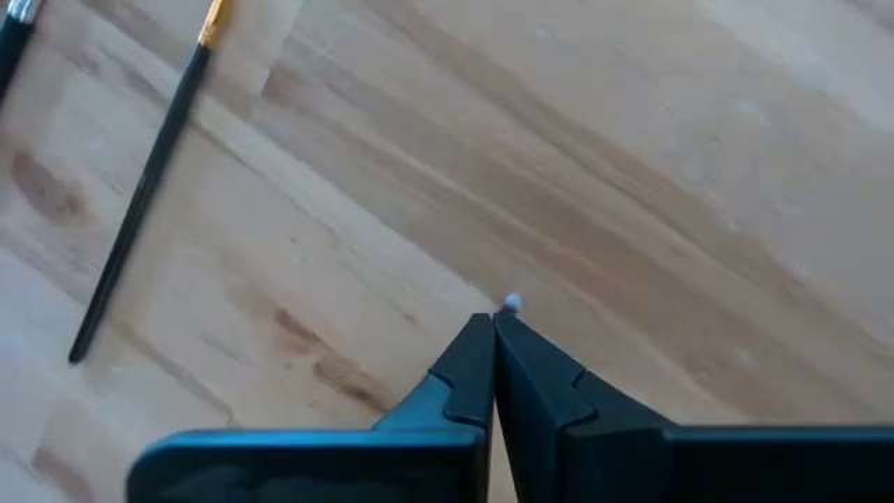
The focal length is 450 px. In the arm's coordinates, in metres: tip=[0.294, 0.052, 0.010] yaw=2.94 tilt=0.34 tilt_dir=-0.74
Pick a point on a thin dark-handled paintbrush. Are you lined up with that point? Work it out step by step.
Thin dark-handled paintbrush: at (178, 112)
Going straight down, the gripper lands at: (512, 306)
Offset right in the picture ≈ -0.104 m
Offset up in the picture ≈ 0.054 m
Picture right, in the arm's axes = (cos(yaw), sin(yaw)) = (cos(2.94), sin(2.94)) = (-0.980, 0.200)
Picture up, in the arm's axes = (-sin(yaw), cos(yaw)) = (-0.200, -0.980)
Move = offset right · picture right + offset up · picture up = -0.104 · (-0.980, 0.200) + 0.054 · (-0.200, -0.980) = (0.091, -0.074) m
Target = tip + move = (0.294, 0.052) + (0.091, -0.074) = (0.385, -0.022) m
Length of the move = √(0.091² + (-0.074)²) = 0.117 m
Lined up (within 0.02 m)? 0.117 ≥ 0.02, so no
